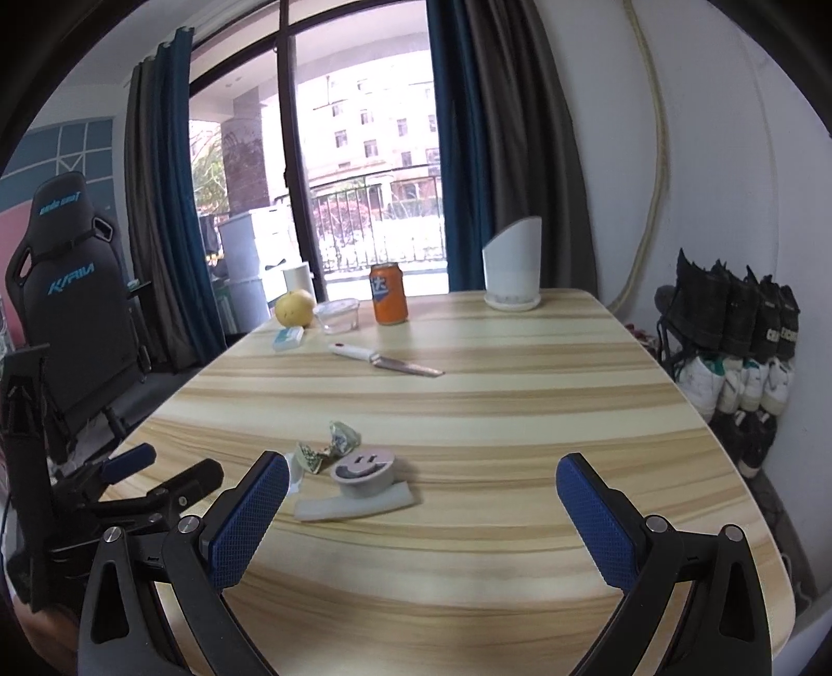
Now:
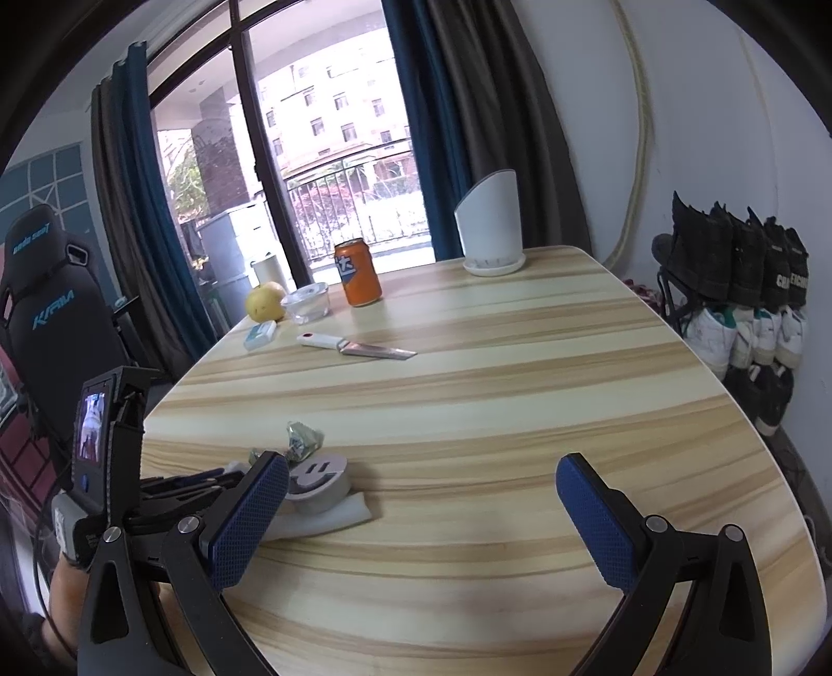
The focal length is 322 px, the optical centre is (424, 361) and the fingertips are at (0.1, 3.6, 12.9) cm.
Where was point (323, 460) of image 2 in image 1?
[369, 454]
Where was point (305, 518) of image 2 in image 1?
[354, 501]
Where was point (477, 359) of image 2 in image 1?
[495, 383]
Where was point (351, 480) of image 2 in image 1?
[394, 472]
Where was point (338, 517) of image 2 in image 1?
[385, 501]
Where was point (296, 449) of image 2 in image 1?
[339, 445]
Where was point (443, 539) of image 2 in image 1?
[464, 524]
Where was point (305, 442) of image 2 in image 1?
[348, 439]
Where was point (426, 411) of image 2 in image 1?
[453, 421]
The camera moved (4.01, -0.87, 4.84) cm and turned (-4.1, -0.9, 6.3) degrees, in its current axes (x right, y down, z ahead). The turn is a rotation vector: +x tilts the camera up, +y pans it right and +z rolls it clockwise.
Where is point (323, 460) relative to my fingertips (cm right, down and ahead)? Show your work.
Same point in image 1: (369, 454)
Lens distortion: too large to triangulate
Depth ≈ 22.7 cm
Right of the camera ≈ -7.6 cm
Down from the camera ≈ 7.5 cm
From the fingertips = (right, down, depth) - fingertips = (-7.6, 7.5, 22.7) - (0.1, 3.6, 12.9) = (-7.7, 3.9, 9.8) cm
Would closing now pinch that exact spot? no
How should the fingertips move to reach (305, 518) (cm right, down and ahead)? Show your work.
Same point in image 1: (354, 501)
Lens distortion: too large to triangulate
Depth ≈ 19.1 cm
Right of the camera ≈ -8.1 cm
Down from the camera ≈ 10.8 cm
From the fingertips = (right, down, depth) - fingertips = (-8.1, 10.8, 19.1) - (0.1, 3.6, 12.9) = (-8.2, 7.2, 6.2) cm
Would closing now pinch that exact spot? no
